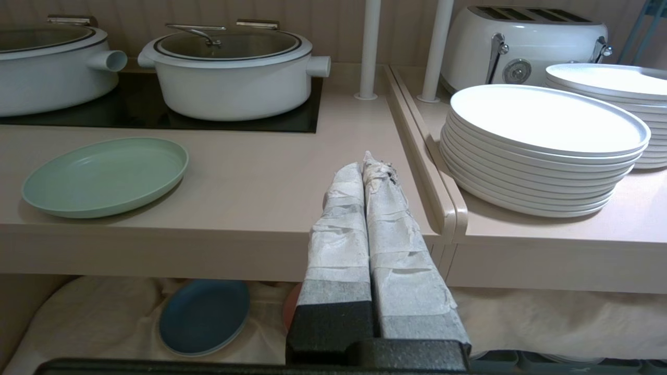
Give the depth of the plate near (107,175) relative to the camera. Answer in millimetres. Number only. 479
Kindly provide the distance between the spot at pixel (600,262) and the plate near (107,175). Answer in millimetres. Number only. 674
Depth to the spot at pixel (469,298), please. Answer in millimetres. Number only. 611
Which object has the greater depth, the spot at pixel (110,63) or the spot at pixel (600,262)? spot at pixel (110,63)
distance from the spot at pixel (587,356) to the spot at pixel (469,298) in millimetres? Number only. 336
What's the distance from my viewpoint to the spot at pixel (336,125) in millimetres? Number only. 646
